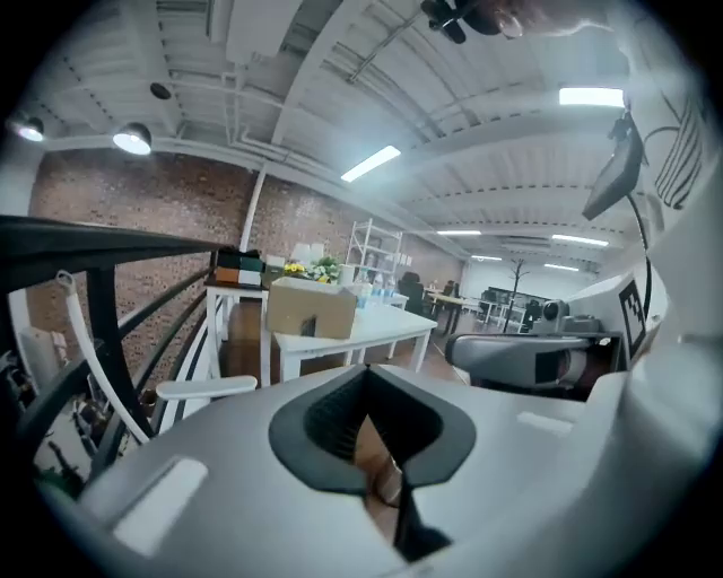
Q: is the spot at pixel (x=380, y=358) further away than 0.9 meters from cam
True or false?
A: True
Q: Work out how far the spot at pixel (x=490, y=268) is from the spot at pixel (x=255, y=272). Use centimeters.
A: 631.0 centimeters
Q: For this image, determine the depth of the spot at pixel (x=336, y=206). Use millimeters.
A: 3377 millimeters
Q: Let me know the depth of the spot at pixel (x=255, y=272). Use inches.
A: 37.0 inches
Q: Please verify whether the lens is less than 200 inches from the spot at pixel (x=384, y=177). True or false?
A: True
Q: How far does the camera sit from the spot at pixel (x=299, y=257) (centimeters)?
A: 150.7 centimeters
